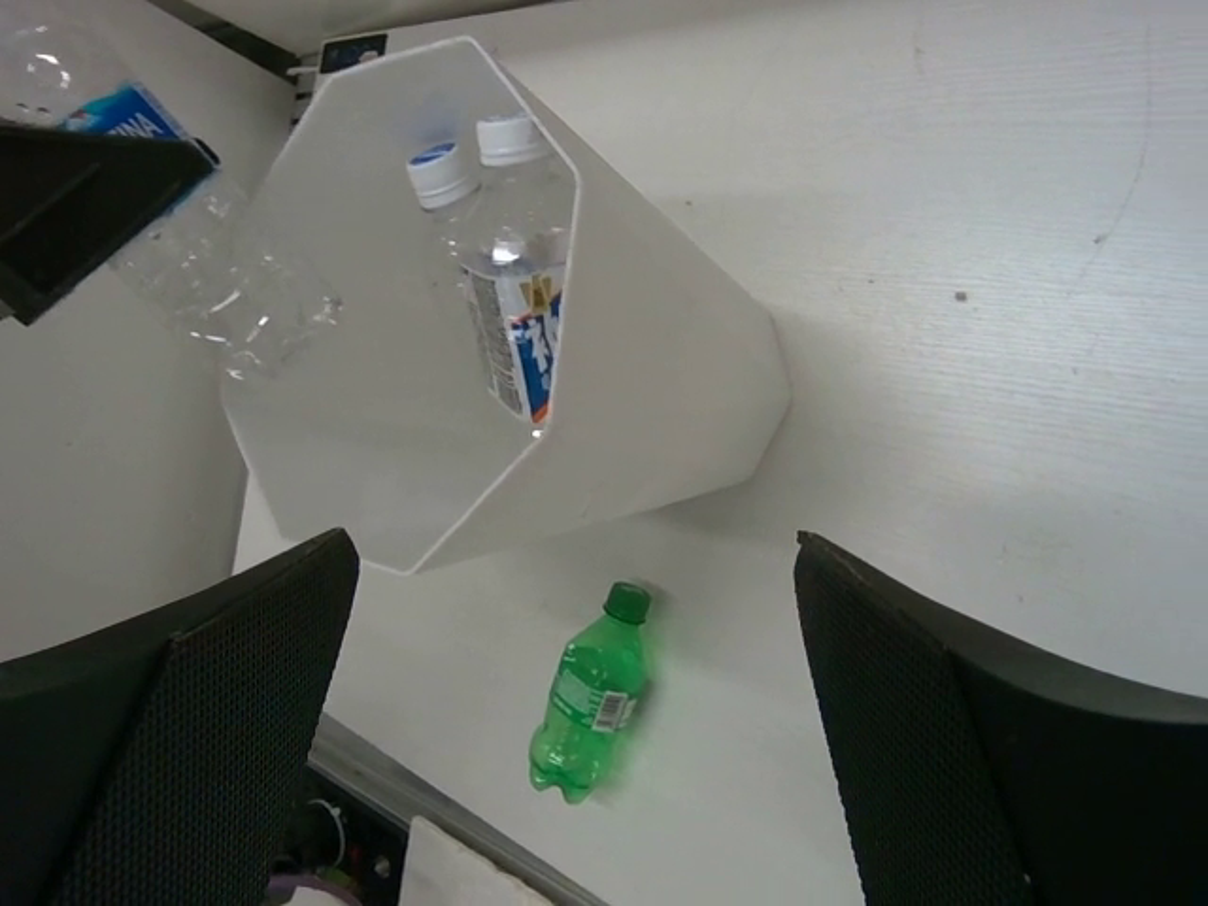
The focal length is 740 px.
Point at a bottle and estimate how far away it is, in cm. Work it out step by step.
Pixel: (601, 678)
Edge pixels: (556, 785), (639, 587)
Size in pixels = √((639 − 556)² + (785 − 587)²) = 215 px
True size ≈ 15.9 cm
Distance = focal length × true size ÷ size in pixels = 740 × 15.9 ÷ 215 = 54.7 cm
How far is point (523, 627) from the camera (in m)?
0.618
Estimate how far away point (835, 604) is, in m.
0.124
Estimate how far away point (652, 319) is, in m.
0.302
